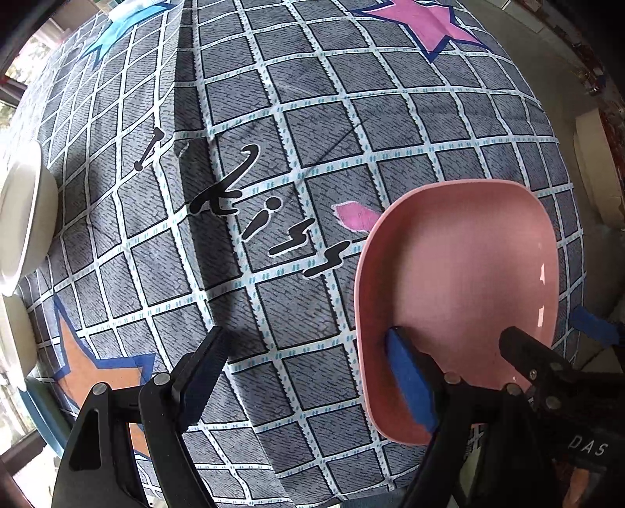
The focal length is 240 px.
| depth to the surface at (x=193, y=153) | 11.9 cm |
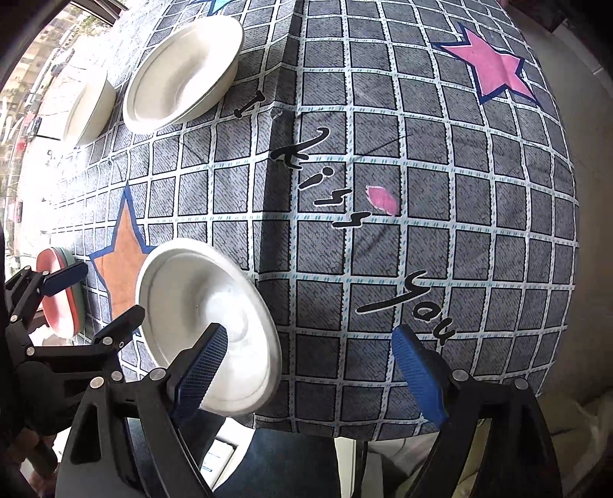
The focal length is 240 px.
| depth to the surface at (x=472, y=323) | 21.8 cm |
